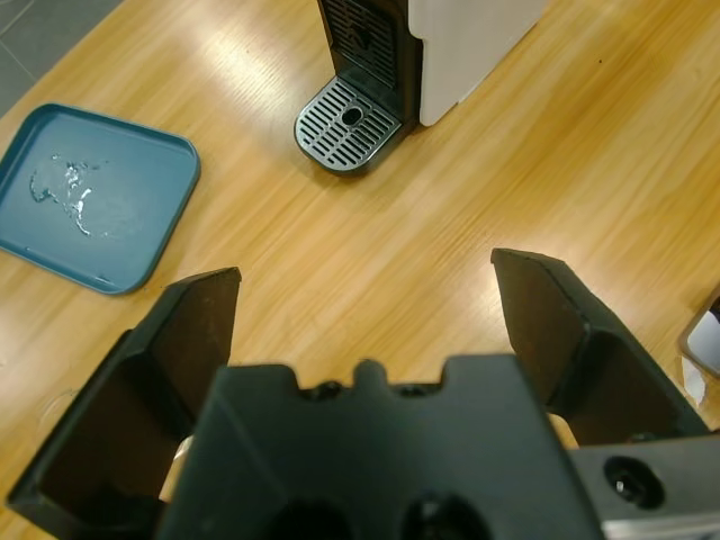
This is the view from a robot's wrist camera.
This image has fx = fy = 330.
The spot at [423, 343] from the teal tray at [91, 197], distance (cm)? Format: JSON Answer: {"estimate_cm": 36.4}
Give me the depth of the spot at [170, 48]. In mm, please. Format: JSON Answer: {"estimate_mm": 374}
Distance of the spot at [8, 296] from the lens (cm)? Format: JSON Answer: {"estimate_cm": 33.1}
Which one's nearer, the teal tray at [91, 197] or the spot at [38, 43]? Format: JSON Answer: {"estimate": "teal tray at [91, 197]"}
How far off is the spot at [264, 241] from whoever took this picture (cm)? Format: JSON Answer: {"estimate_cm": 31.4}
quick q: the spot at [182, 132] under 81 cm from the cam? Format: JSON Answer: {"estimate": true}
